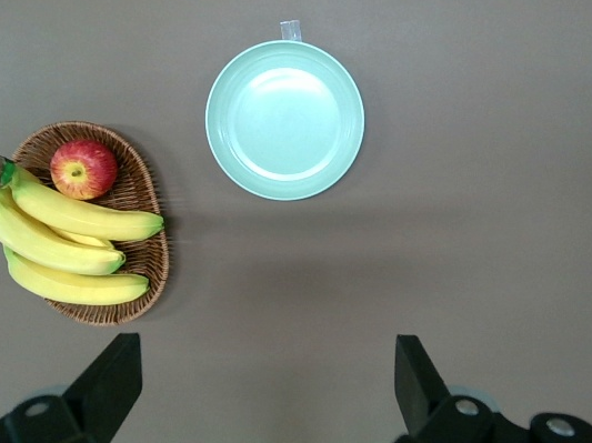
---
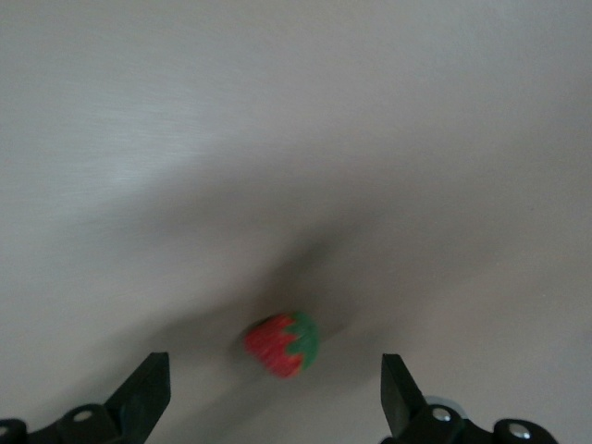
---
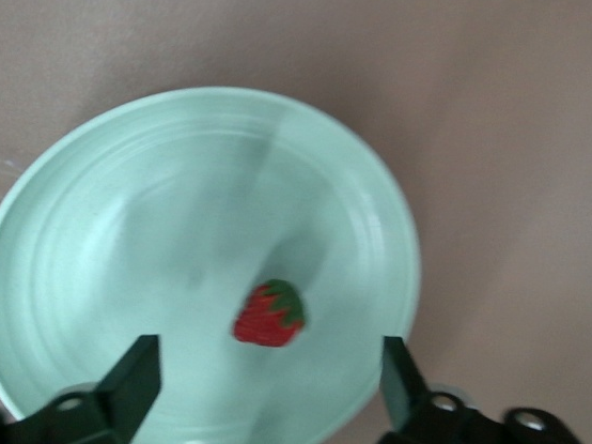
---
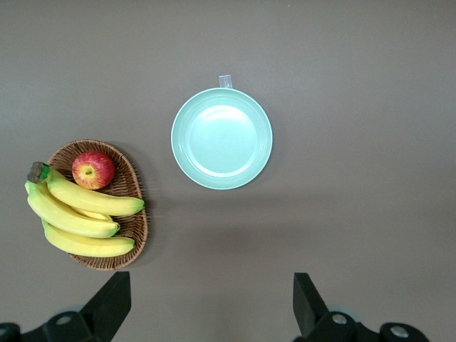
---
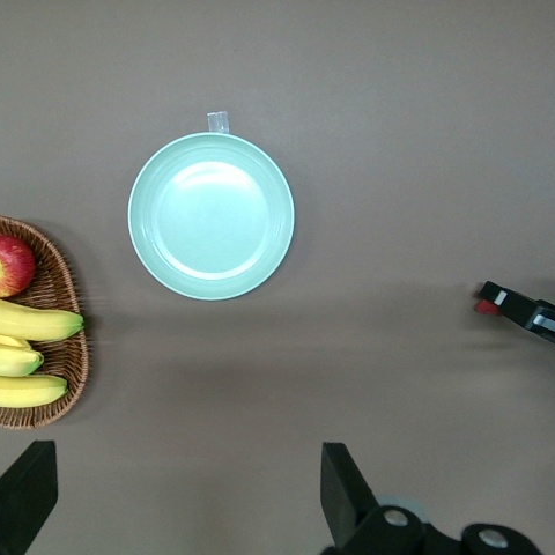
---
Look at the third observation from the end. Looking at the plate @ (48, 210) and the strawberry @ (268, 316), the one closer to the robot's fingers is the strawberry.
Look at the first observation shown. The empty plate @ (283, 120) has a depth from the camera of 55.2 cm.
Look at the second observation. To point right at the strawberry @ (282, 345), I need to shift 0.3 cm to the right and 0.4 cm up.
